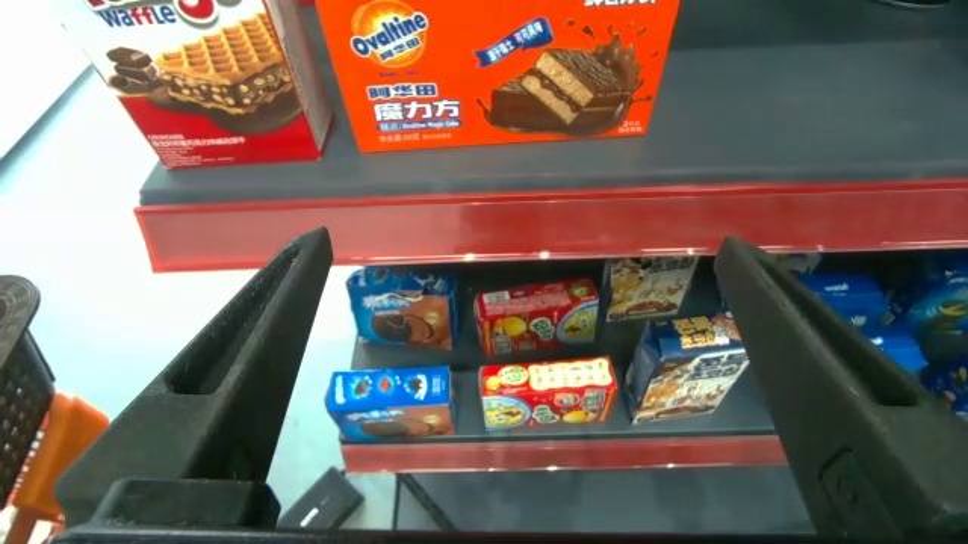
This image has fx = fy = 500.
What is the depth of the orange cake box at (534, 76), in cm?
24.5
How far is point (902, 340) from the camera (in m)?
0.502
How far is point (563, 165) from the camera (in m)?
0.259
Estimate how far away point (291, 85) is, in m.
0.241
